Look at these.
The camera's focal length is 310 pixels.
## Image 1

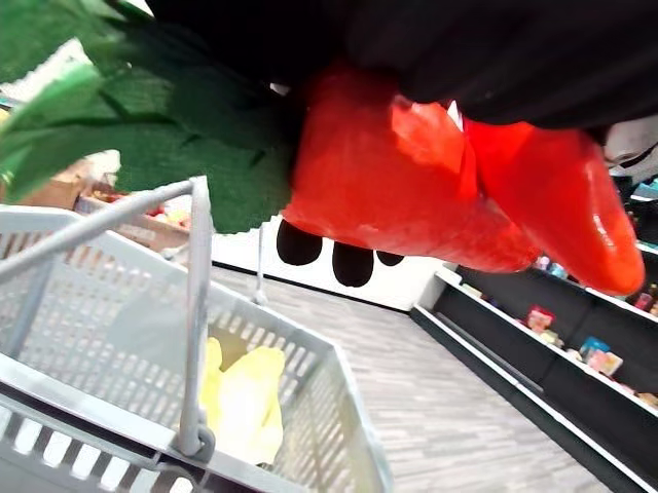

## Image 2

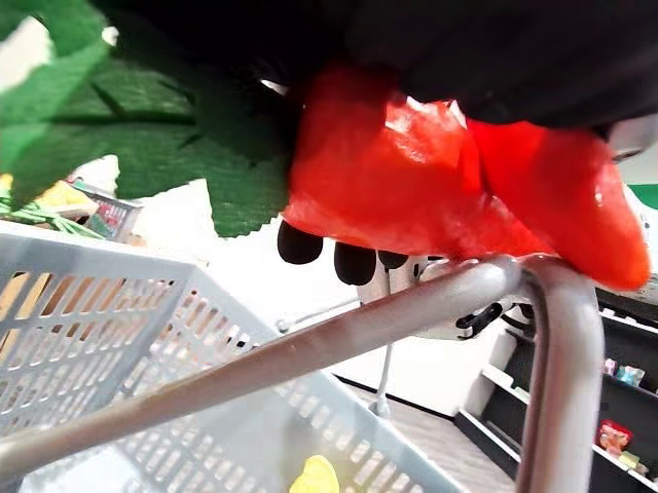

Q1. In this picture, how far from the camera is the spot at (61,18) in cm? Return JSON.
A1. {"answer_cm": 4.8}

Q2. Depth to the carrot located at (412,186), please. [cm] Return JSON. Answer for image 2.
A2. {"answer_cm": 7.5}

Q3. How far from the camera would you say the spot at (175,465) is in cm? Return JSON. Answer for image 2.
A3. {"answer_cm": 27.9}

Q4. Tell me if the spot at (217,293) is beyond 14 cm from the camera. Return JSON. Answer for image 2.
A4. {"answer": true}

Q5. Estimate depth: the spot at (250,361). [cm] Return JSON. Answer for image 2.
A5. {"answer_cm": 8.1}

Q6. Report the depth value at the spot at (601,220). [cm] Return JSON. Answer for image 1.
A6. {"answer_cm": 7.4}

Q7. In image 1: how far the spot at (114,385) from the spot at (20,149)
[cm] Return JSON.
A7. {"answer_cm": 36.6}

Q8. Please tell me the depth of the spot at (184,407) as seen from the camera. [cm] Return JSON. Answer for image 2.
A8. {"answer_cm": 8.7}

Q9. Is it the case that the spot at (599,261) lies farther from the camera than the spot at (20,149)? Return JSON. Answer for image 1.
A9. {"answer": true}

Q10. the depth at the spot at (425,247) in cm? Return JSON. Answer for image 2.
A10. {"answer_cm": 9.1}

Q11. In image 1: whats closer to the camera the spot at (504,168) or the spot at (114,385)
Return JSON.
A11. {"answer": "spot at (504,168)"}

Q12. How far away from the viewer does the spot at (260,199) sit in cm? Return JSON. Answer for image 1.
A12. {"answer_cm": 7.8}

